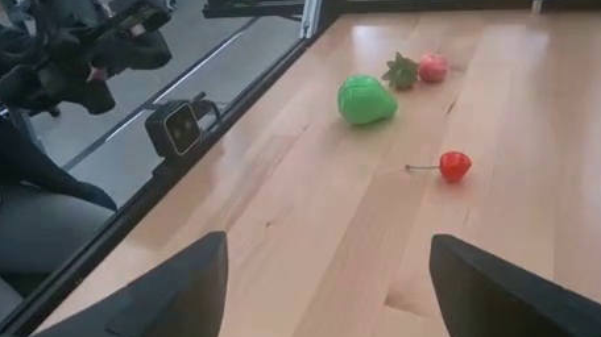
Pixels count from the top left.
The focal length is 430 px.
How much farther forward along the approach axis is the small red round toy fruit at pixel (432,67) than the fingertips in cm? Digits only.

40.6

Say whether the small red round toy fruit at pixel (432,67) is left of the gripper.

No.

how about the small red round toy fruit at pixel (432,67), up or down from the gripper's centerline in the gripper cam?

up

